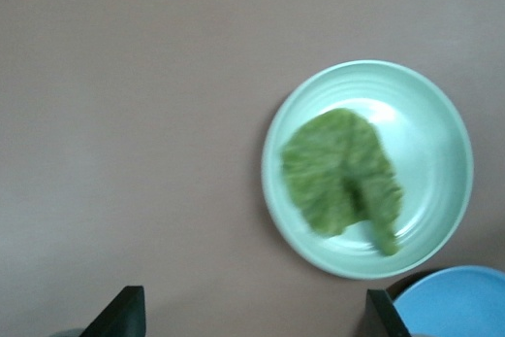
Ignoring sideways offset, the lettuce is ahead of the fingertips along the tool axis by 7.1 inches.
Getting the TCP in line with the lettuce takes 2.7 inches to the right and 1.5 inches up.
